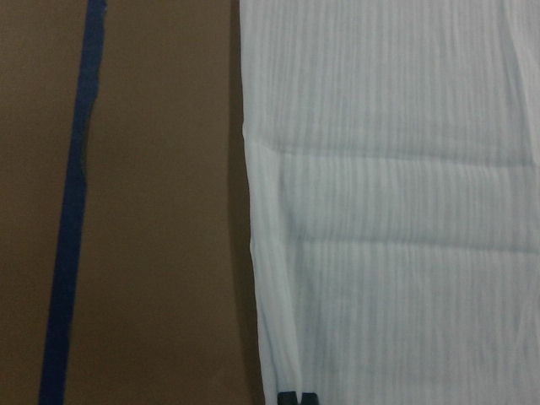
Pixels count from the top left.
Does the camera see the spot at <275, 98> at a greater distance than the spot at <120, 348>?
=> yes
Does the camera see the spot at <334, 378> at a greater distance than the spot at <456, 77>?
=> no
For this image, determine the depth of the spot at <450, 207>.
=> 190 mm
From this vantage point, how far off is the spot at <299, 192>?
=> 184 mm
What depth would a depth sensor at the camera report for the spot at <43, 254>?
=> 171 mm
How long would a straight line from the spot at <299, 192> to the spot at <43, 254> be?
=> 116 mm
